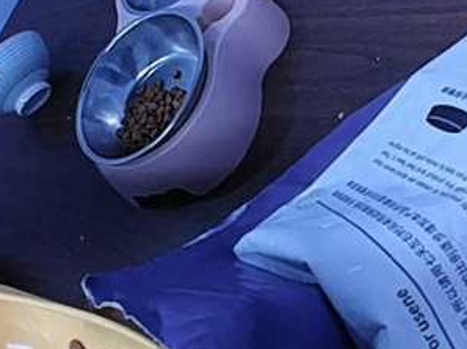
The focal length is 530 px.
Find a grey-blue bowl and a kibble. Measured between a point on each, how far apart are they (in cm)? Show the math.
Grey-blue bowl: at (162, 49), depth ≈ 46.5 cm
Kibble: at (155, 104), depth ≈ 44.3 cm
Offset in the image plane ≈ 4.8 cm
Depth offset = 46.5 - 44.3 = 2.2 cm
Distance = sqrt(offset in the image plane^2 + depth offset^2) = sqrt(4.8^2 + 2.2^2) = 5.3 cm
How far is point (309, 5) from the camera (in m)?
0.461
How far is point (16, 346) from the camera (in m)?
0.155
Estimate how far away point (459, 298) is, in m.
0.111
